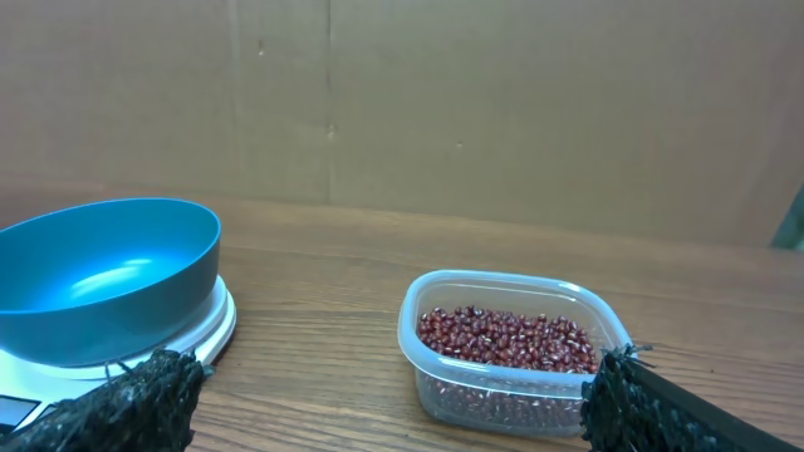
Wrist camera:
Lateral offset, tool tip to the blue bowl near column 109, row 261? Taken left-right from the claw, the blue bowl near column 109, row 261 is located 26.7 centimeters left.
Is the white scale near column 38, row 384 less than 70 centimeters away from the gripper tips or not? Return a boolean. true
remaining fingertip advance to the blue bowl near column 109, row 261? The axial distance from the jaws to the blue bowl near column 109, row 261 is 24.9 centimeters.
